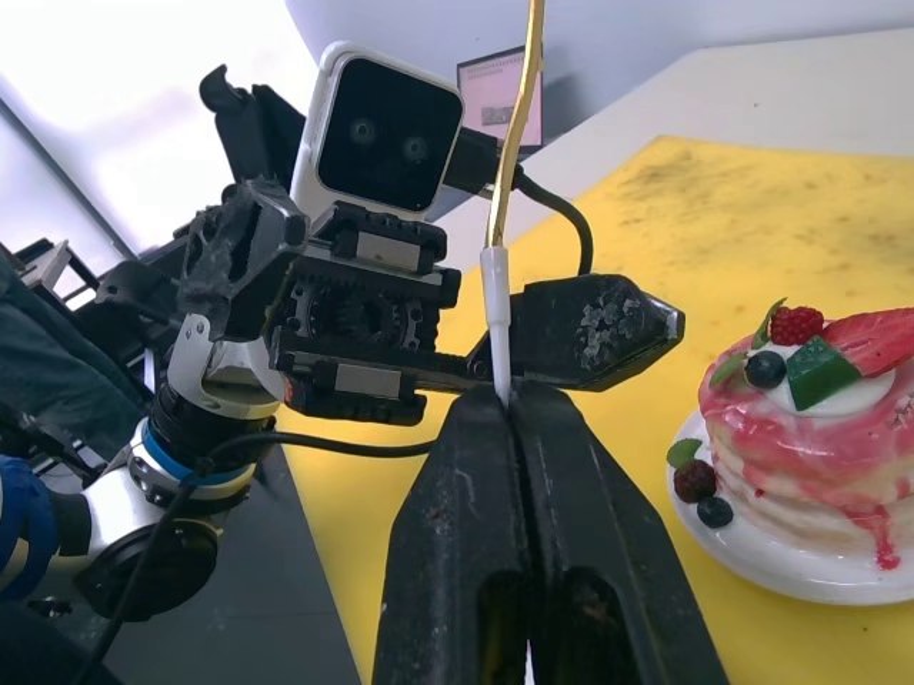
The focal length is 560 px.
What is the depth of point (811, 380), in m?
0.20
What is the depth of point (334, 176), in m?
0.17
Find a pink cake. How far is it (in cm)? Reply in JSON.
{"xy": [820, 471], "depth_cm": 19.6}
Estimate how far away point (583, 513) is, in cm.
6.3
